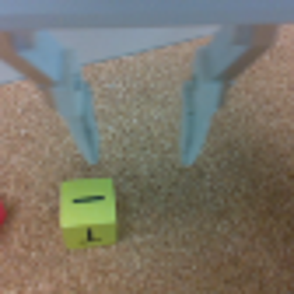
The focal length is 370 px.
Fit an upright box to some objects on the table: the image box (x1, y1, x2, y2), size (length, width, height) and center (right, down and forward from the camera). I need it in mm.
- yellow-green cube: [60, 178, 116, 248]; [36, 34, 36]; [-39, 47, 253] mm

